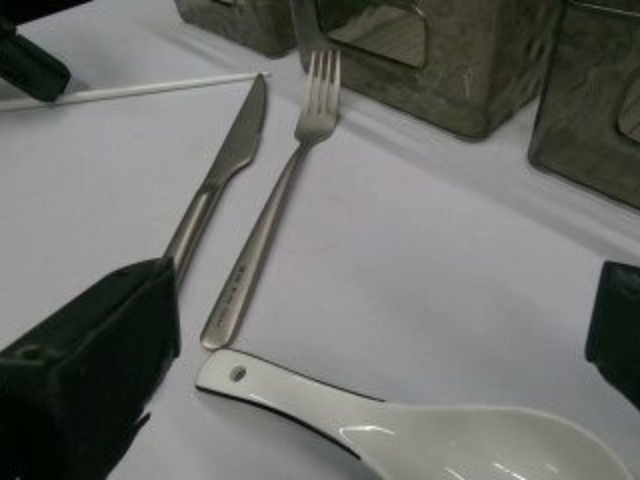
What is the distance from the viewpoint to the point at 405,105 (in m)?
0.246

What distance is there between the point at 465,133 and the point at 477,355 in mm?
125

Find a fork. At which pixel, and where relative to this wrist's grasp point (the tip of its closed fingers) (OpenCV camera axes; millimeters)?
(279, 199), offset (-33, -27, 104)

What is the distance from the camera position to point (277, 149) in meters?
0.248

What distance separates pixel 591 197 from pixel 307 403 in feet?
0.504

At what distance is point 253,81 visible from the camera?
31.0 cm

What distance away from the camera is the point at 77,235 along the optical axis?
0.225m

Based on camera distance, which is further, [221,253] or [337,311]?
[221,253]

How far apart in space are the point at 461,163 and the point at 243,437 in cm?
16.0

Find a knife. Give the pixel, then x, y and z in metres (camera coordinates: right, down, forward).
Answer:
(223,171), at (-0.052, -0.037, 0.238)

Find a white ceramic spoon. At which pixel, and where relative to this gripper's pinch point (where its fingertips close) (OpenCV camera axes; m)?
(415, 429), offset (0.014, 0.048, 0.013)

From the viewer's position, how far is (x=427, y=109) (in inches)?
9.24

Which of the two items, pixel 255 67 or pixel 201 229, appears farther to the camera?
pixel 255 67

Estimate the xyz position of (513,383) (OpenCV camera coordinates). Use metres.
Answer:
(0.063, 0.047, 0.139)

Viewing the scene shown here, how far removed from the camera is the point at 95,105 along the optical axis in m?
0.322

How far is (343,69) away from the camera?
27.1 cm

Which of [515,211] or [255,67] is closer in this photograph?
[515,211]

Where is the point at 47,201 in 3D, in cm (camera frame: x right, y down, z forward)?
(-15.3, -2.2, 24.9)

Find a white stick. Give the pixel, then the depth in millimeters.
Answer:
(145, 91), 323 millimeters

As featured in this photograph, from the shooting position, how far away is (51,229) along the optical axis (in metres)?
0.232

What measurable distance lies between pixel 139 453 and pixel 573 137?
8.16 inches
